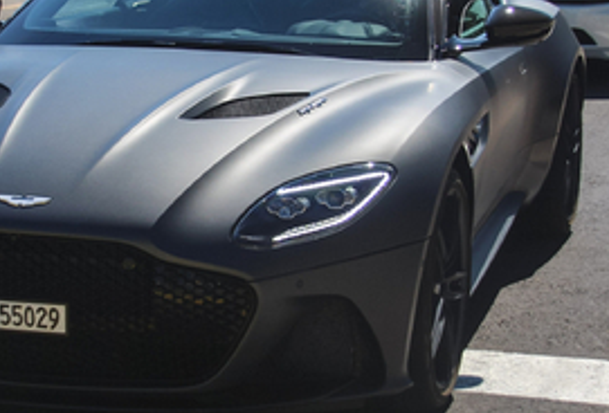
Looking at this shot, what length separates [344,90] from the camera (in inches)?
192

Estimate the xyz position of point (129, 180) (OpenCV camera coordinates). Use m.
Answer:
(-0.47, -0.07, 4.20)

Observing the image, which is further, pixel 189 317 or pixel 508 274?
pixel 508 274

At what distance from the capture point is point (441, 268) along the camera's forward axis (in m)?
4.69

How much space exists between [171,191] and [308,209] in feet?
1.23

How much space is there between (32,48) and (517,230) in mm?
2800

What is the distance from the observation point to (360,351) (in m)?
4.35

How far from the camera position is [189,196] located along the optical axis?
415 centimetres

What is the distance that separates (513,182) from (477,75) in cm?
75

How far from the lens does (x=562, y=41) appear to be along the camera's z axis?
23.5 ft

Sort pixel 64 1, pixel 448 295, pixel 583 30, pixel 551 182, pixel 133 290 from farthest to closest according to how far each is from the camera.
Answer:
pixel 583 30 → pixel 551 182 → pixel 64 1 → pixel 448 295 → pixel 133 290

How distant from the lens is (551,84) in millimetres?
6751

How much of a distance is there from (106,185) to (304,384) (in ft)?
2.52

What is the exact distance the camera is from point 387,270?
432cm

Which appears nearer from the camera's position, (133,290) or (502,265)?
(133,290)

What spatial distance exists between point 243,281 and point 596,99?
7442 mm

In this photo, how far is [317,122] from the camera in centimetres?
458

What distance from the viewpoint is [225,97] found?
473 centimetres

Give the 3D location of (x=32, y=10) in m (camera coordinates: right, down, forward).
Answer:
(-1.02, -0.74, 5.83)

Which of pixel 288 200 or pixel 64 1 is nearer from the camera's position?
pixel 288 200

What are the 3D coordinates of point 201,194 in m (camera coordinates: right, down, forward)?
(-0.27, -0.03, 4.17)

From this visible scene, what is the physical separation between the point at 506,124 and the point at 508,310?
0.75 m

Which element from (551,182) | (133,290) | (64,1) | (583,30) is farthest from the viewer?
(583,30)
